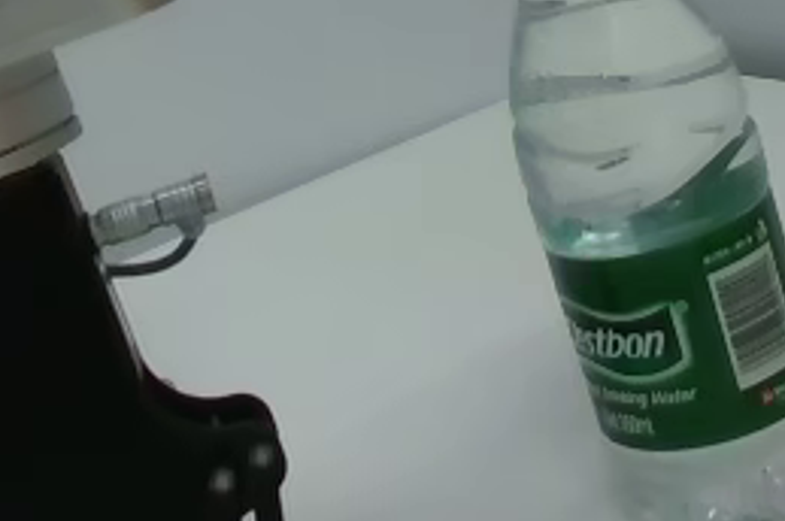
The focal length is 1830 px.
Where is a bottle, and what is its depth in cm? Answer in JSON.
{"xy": [641, 152], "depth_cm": 43.8}
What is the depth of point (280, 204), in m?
0.90
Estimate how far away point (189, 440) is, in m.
0.39
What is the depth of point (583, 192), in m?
0.45
